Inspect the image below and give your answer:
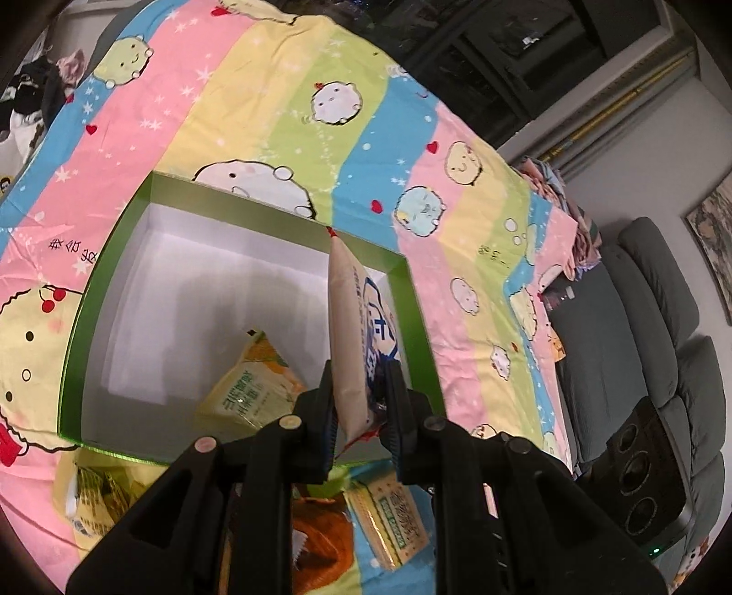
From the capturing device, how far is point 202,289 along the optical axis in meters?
0.215

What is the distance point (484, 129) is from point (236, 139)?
1391 millimetres

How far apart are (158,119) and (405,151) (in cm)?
38.0

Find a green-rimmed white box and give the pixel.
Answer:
[114,256]

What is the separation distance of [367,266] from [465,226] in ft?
1.081

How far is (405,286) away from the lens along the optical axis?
11.48 inches

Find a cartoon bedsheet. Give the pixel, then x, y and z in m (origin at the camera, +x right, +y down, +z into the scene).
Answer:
[283, 114], at (-0.113, -0.249, 0.307)

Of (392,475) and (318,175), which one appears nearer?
(392,475)

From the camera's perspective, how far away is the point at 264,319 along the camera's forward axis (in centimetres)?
24.1

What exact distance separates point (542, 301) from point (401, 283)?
70.1cm

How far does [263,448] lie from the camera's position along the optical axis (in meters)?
0.062

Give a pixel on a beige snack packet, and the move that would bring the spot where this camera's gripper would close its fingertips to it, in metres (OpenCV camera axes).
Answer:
[349, 320], offset (-0.006, -0.027, -0.032)

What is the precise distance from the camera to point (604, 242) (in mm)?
898

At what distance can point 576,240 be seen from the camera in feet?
2.181

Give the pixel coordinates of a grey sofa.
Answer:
[659, 320]

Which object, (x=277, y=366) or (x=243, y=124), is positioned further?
(x=243, y=124)

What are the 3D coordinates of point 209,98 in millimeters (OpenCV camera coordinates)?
(-200, -255, 246)

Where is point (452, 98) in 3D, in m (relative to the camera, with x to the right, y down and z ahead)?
(0.389, -0.913, 0.992)

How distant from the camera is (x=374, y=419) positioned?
0.095 meters

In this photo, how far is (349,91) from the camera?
0.327m

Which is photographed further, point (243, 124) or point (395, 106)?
point (395, 106)
